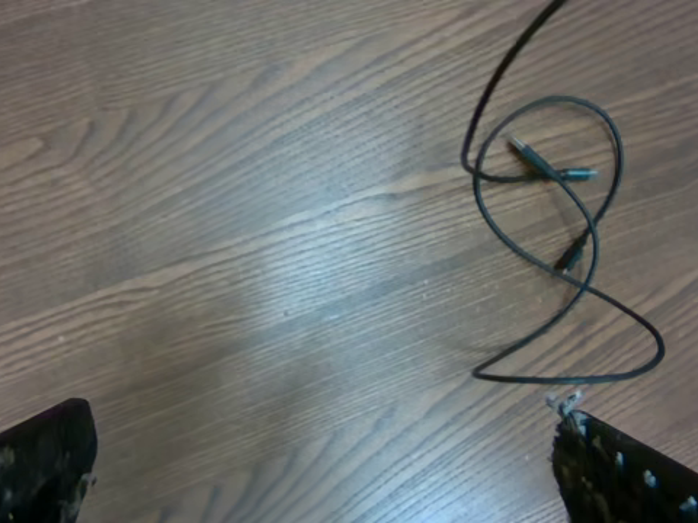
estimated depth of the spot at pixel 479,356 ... 38.0cm
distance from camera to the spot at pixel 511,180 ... 39.7cm
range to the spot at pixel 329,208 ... 36.9cm
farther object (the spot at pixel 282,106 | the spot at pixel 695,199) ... The spot at pixel 695,199
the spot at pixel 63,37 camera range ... 34.5cm
